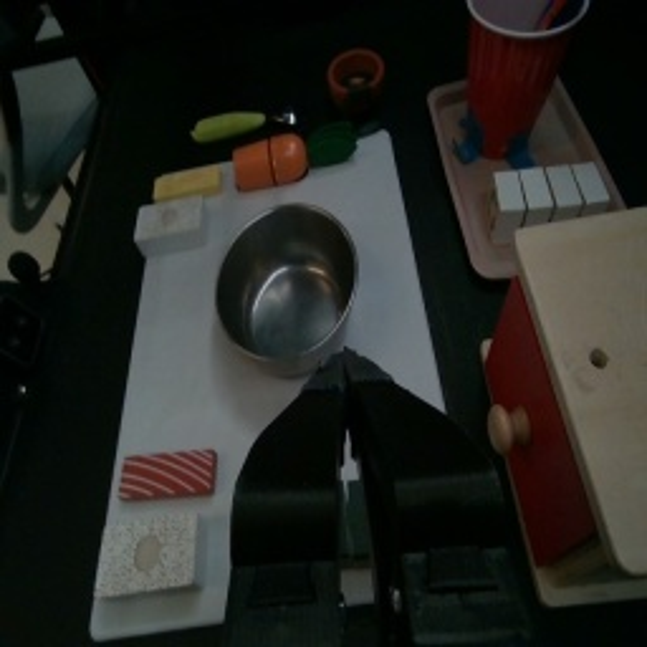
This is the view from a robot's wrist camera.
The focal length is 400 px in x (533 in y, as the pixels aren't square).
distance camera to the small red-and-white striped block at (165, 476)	301 mm
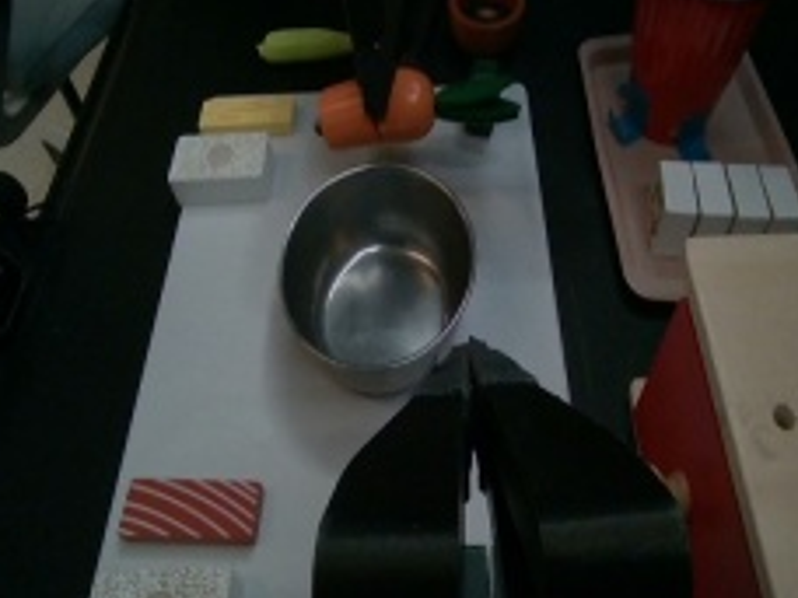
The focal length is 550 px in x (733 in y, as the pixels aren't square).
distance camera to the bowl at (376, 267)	380 mm
